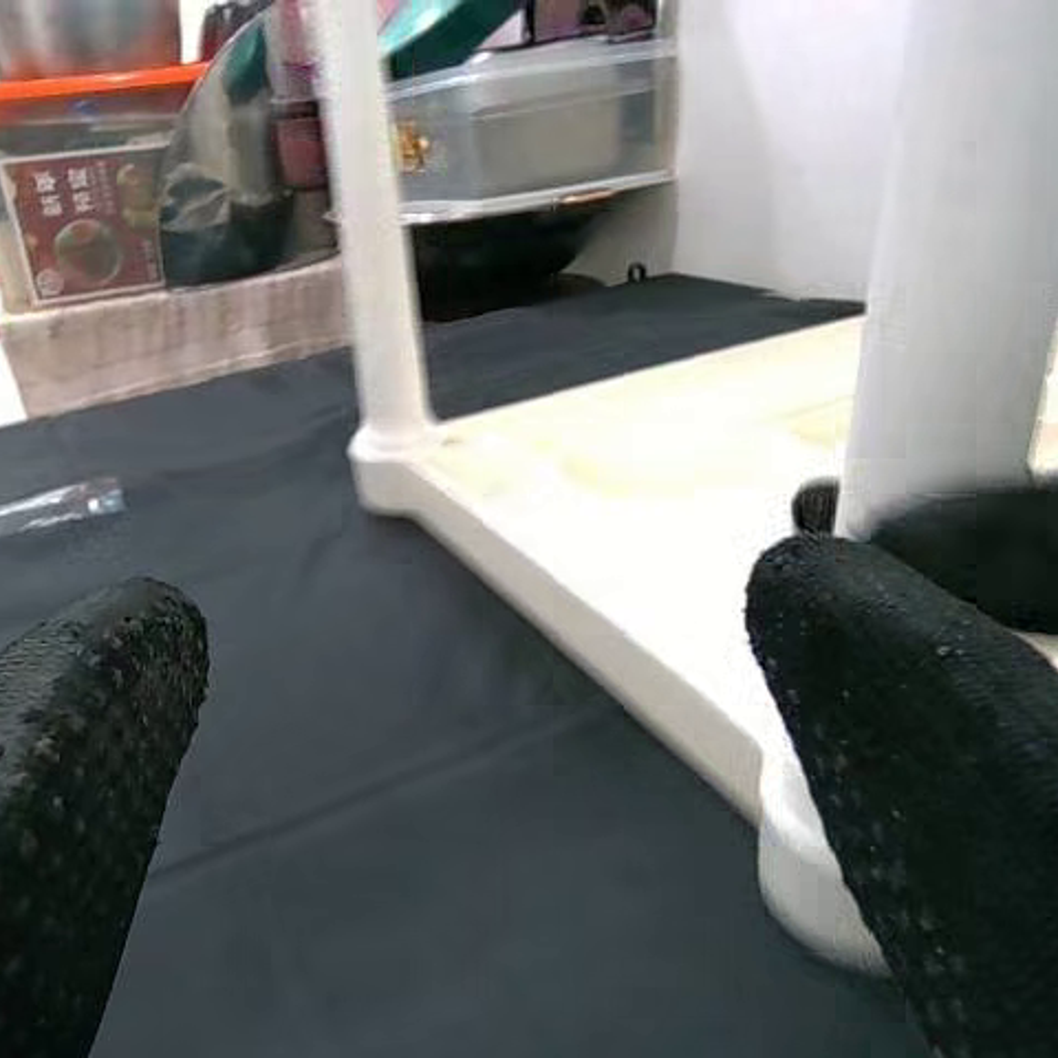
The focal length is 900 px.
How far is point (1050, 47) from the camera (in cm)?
16.6
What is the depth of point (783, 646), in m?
0.09
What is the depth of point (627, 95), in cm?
93.9
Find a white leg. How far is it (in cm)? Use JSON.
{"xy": [380, 292], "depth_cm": 46.9}
